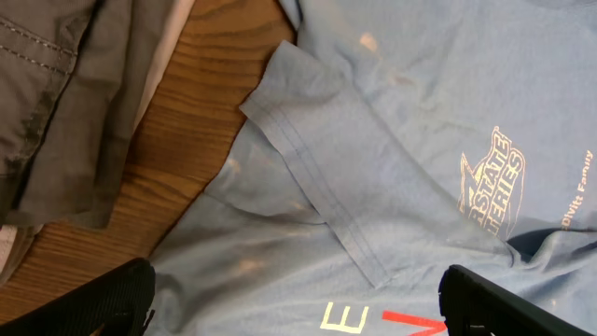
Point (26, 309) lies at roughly 20 cm from the camera.
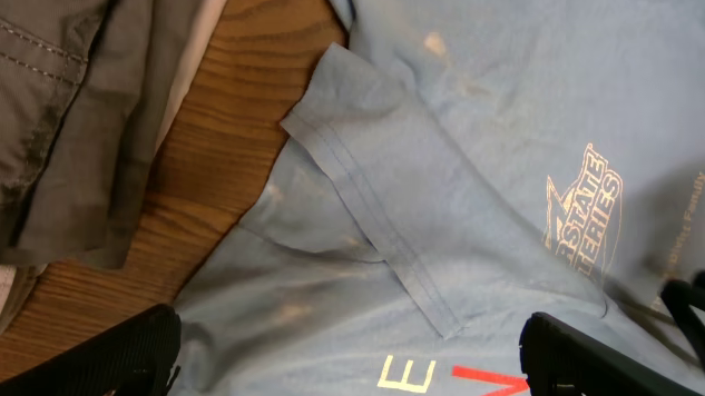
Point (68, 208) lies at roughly 13 cm from the camera.
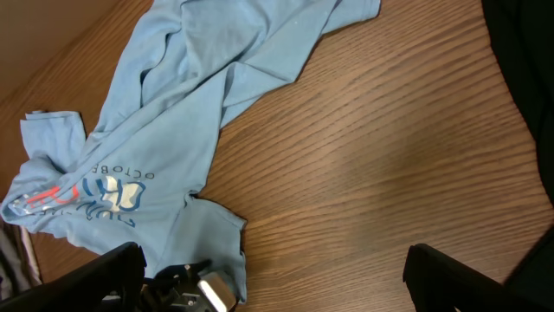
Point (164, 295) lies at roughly 31 cm from the camera.
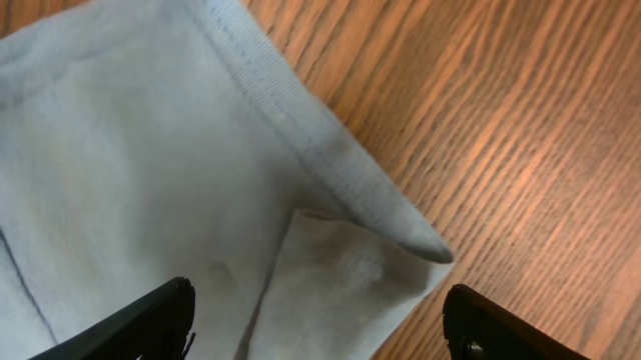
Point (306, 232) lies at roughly 11 cm from the camera.
